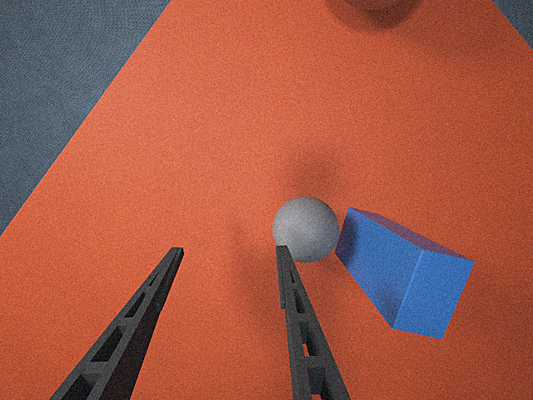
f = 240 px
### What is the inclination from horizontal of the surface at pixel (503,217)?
0 deg

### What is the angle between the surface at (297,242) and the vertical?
67 deg

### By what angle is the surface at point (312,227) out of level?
20 deg

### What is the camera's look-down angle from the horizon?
80 deg

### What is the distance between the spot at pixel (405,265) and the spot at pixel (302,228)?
7.0 cm

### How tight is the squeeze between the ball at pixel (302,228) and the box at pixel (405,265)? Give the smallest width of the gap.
1.4 cm

